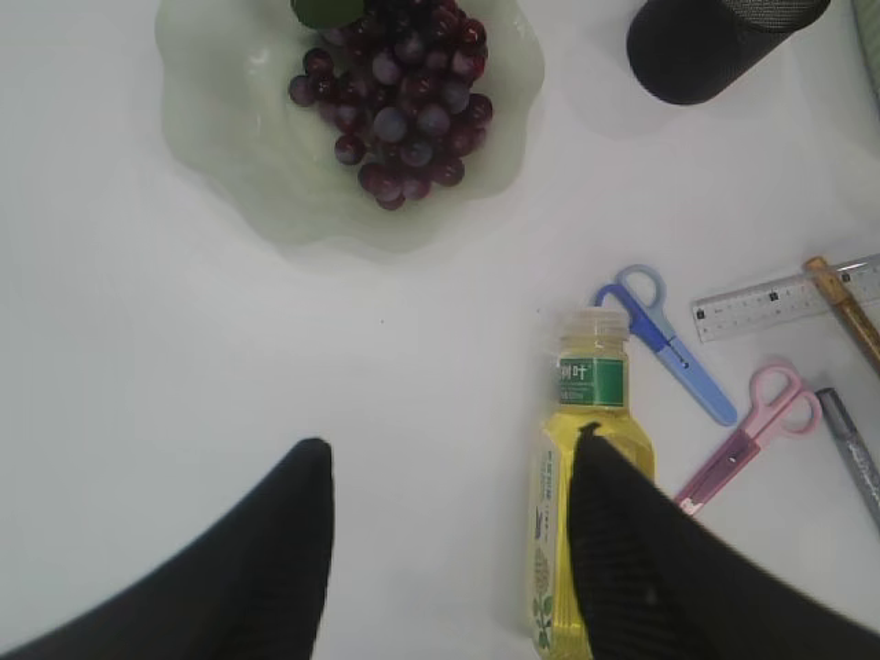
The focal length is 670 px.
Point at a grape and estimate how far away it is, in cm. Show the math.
Pixel: (389, 124)
Opposite edges: (389, 107), (389, 142)
Size in pixels = 142 - 107 = 35 px
Actual size ≈ 1.9 cm
Distance = focal length × actual size / size in pixels = 670 × 1.9 / 35 = 36.4 cm
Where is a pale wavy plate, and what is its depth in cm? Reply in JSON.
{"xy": [230, 51], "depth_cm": 41.5}
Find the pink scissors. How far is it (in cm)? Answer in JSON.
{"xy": [765, 422], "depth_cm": 45.1}
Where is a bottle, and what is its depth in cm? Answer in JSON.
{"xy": [594, 365], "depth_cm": 39.5}
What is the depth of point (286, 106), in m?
0.43
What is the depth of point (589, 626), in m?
0.11
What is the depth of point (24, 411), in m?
0.41
